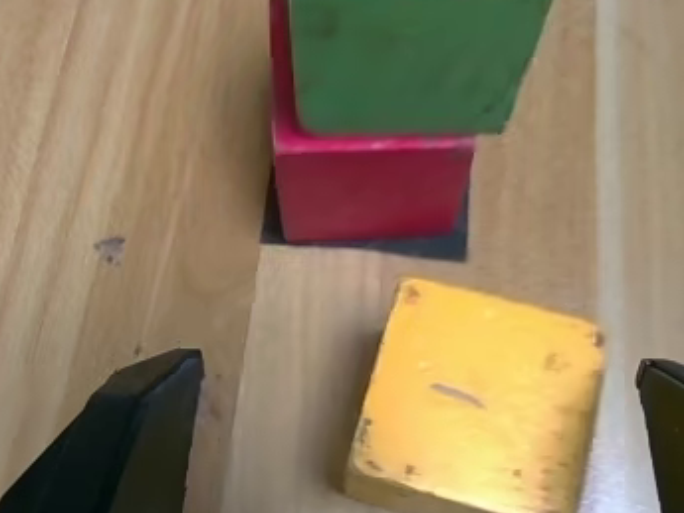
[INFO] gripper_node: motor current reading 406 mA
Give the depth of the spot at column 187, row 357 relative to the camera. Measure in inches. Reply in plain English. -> From where the picture was taken, the spot at column 187, row 357 is about 4.6 inches away.
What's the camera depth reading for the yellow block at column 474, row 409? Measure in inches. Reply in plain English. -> The yellow block at column 474, row 409 appears at a camera distance of 5.2 inches.
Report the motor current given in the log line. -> The logged motor current is 406 mA.
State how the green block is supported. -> Stacked on the pinkish-red block
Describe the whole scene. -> A worn yellow block sits on a wooden surface between two dark gripper fingers. Behind it, a green block rests on a pinkish-red block, which stands on a flat, dark square patch. The wood has visible grain and a few scuff marks.
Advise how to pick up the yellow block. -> Grip opposite sides, avoid bumping the nearby stack
